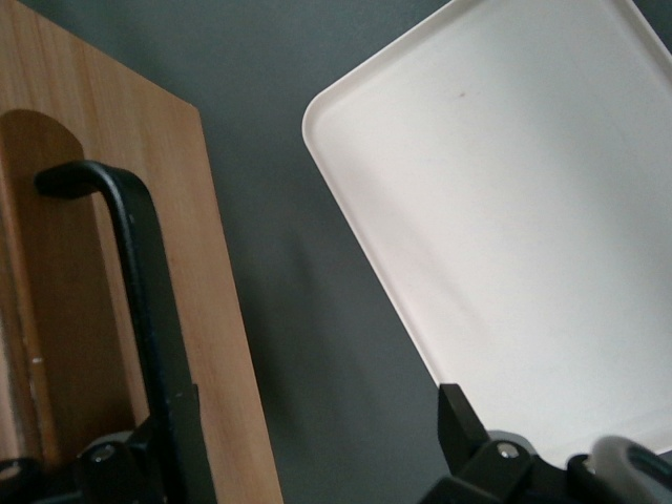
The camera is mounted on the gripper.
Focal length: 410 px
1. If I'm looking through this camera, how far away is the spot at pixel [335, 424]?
Close to 37.2 cm.
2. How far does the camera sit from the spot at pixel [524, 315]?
Maybe 32.6 cm.
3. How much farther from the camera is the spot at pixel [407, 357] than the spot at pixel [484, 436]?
The gap is 24.8 cm.
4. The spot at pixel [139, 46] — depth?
Roughly 42.8 cm from the viewpoint.
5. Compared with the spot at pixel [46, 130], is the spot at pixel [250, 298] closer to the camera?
No
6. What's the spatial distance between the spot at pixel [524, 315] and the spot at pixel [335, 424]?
About 19.3 cm apart.
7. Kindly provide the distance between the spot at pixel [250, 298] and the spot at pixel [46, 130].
About 27.0 cm.
